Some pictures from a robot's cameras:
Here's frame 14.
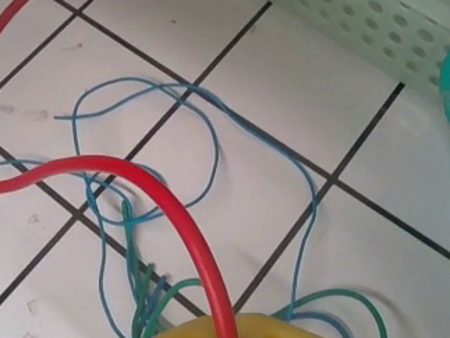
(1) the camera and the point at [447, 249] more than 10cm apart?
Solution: Yes.
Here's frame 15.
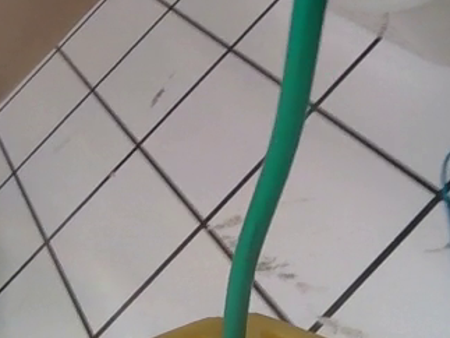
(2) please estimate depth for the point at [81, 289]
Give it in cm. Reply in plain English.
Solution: Approximately 37.2cm.
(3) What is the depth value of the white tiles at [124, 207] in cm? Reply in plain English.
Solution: It's about 38.7cm away.
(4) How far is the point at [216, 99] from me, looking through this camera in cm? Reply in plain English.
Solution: Its depth is about 39.1cm.
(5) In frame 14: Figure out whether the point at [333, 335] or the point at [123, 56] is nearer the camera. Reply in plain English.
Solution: The point at [333, 335] sits closer.
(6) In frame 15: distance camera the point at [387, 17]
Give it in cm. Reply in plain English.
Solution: Estimated at 27.3cm.
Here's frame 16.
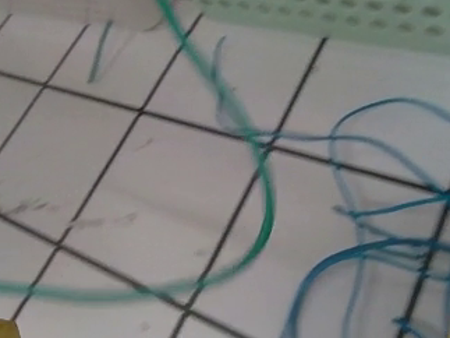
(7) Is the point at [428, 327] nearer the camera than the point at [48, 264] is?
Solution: Yes.
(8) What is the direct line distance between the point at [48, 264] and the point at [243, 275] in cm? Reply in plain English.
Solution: Around 12.5cm.
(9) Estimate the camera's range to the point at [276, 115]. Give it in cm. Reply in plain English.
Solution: Its depth is about 32.1cm.
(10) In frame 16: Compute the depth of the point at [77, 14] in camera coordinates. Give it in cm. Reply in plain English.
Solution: It's about 40.5cm away.
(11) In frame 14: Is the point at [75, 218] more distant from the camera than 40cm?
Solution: No.
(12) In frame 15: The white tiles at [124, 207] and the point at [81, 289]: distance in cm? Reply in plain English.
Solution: ~6.2cm
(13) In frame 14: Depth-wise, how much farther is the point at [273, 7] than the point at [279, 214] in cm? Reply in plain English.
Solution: Something like 5.4cm.
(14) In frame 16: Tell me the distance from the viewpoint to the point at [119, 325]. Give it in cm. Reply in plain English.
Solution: 29.2cm, roughly.
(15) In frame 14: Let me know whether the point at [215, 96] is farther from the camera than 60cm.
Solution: No.
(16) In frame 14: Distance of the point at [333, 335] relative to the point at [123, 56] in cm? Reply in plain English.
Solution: That's roughly 20.4cm.
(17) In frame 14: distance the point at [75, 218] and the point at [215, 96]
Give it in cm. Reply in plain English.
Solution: approx 10.6cm
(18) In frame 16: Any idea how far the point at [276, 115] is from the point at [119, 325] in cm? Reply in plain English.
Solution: Just about 14.5cm.
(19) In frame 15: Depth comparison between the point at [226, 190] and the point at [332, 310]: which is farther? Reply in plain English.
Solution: The more distant is the point at [226, 190].
